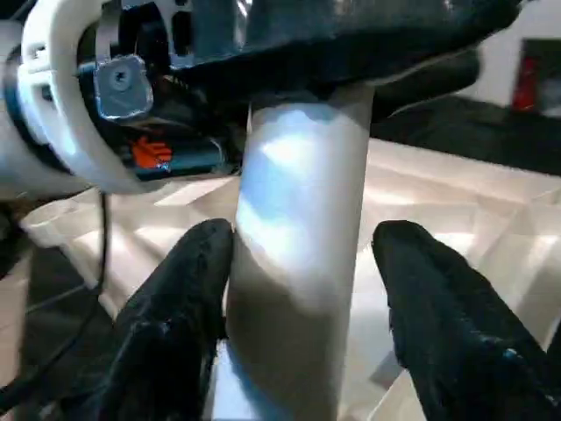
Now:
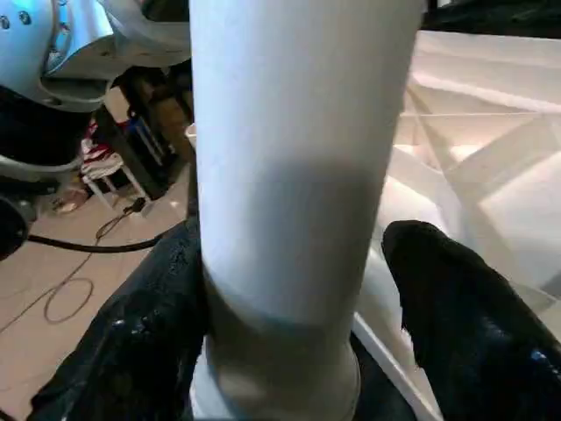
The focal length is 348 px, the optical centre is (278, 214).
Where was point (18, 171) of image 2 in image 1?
out of view
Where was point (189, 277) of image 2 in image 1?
on the gripper
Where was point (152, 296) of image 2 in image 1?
on the gripper
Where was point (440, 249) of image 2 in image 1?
on the gripper
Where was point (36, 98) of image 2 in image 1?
out of view
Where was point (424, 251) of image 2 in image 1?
on the gripper
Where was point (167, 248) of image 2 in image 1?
on the gripper
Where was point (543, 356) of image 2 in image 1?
on the gripper
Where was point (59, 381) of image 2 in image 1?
on the gripper
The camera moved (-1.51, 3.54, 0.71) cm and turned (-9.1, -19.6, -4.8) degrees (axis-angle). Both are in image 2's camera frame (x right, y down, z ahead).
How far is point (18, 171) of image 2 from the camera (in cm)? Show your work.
Same point in image 1: out of view, so can't triangulate
Depth ≈ 21.0 cm
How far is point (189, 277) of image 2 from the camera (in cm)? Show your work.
Same point in image 1: it moves with the camera, so can't triangulate
Depth ≈ 7.7 cm
